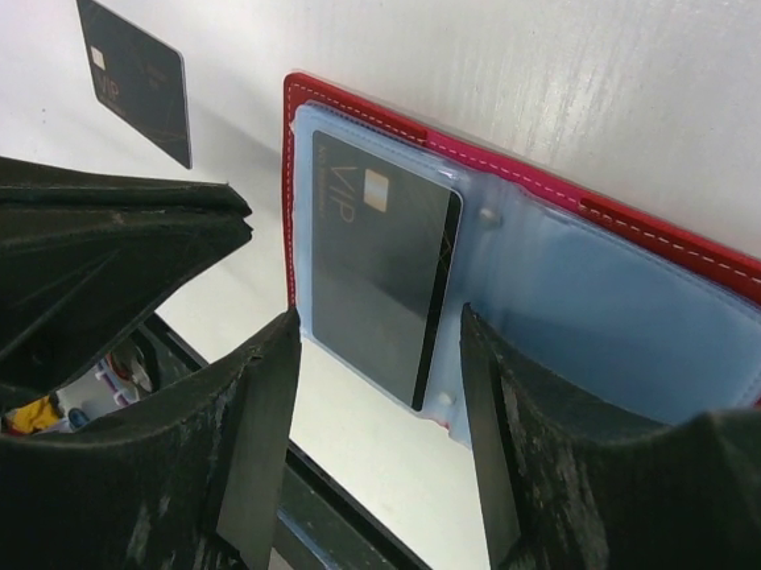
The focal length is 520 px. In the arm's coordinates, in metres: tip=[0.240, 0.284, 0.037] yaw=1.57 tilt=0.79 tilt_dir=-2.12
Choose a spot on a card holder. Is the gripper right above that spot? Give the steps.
Card holder: pixel (371, 106)
Going straight down, the gripper lands at: (409, 304)
Offset right in the picture ~ -0.018 m
Offset up in the picture ~ 0.056 m
Picture right, in the arm's axes = (cos(yaw), sin(yaw)) = (cos(1.57), sin(1.57)) = (0.001, 1.000)
Picture up, in the arm's axes = (-sin(yaw), cos(yaw)) = (-1.000, 0.001)
Move = offset right * picture right + offset up * picture up = -0.018 * (0.001, 1.000) + 0.056 * (-1.000, 0.001) = (-0.056, -0.018) m
Target = tip + move = (0.240, 0.284) + (-0.056, -0.018) = (0.184, 0.266) m
Length of the move = sqrt((-0.056)**2 + (-0.018)**2) = 0.059 m
Lined up (within 0.02 m)? 0.059 >= 0.02, so no
